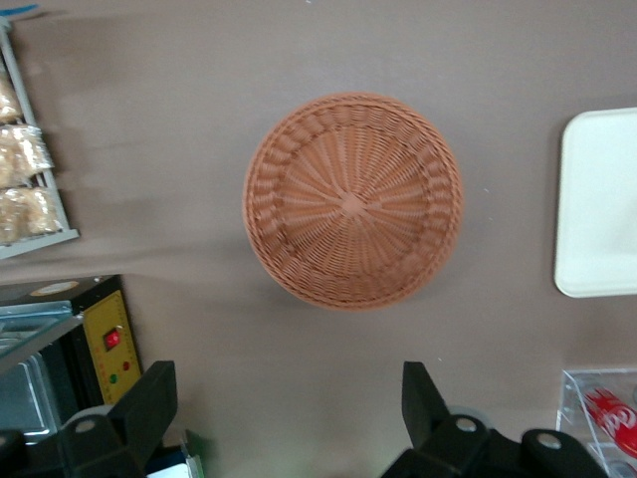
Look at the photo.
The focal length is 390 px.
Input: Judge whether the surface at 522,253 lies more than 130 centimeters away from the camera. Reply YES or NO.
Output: NO
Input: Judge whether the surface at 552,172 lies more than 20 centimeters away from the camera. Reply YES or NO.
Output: YES
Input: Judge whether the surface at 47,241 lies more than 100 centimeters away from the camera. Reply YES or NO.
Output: NO
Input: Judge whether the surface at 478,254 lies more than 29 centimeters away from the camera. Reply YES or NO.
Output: YES
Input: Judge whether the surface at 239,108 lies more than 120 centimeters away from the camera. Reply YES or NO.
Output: NO
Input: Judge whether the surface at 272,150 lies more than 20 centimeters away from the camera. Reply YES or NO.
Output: YES
